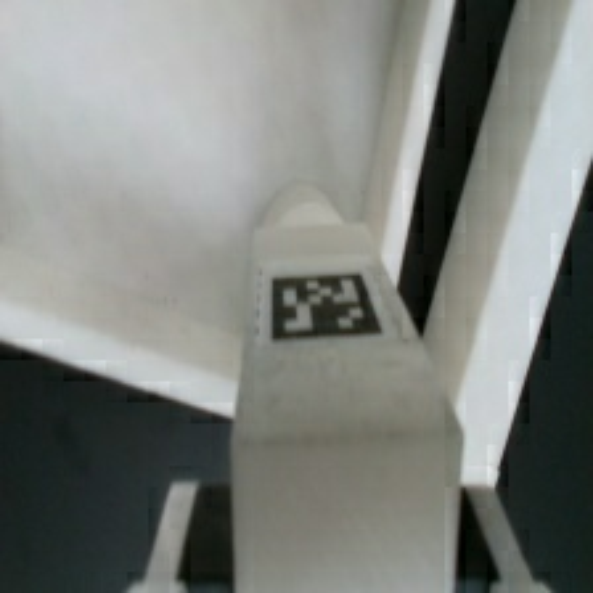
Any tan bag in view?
no
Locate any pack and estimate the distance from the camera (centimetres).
I can't spot any pack.
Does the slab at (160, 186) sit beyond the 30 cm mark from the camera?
no
